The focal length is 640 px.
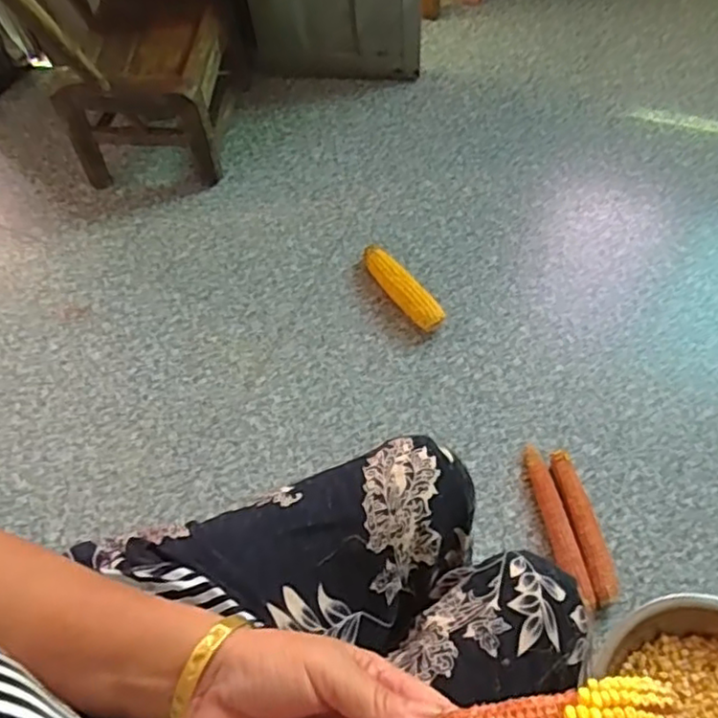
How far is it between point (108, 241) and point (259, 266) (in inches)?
10.77

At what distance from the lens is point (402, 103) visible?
1353mm

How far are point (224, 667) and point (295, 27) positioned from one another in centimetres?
132.5

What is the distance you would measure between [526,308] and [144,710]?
899 mm

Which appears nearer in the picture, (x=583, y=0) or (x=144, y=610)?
(x=144, y=610)

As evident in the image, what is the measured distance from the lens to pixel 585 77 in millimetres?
1391

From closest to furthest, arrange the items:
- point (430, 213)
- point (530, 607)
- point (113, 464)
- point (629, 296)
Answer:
point (530, 607)
point (113, 464)
point (629, 296)
point (430, 213)

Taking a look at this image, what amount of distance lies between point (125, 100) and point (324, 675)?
1013mm

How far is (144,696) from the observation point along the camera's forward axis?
1.004ft

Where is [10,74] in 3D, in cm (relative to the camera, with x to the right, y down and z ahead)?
(-68.7, -56.6, 132.5)

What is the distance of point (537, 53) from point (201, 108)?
0.826 meters

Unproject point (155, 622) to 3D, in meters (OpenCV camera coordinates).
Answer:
(-0.095, 0.124, 0.316)

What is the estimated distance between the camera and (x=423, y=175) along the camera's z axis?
1.238 m

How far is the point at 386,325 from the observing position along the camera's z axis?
42.23 inches

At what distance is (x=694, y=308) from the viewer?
41.88 inches

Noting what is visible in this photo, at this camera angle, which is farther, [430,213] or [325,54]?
[325,54]

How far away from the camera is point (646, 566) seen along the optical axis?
0.857m

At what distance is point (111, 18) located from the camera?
1159 mm

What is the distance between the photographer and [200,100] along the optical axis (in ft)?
3.527

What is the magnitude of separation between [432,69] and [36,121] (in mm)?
817

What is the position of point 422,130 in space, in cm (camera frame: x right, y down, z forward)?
(13.3, -47.2, 131.0)

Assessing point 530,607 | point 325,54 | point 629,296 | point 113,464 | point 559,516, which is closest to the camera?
point 530,607

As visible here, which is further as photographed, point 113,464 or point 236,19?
point 236,19
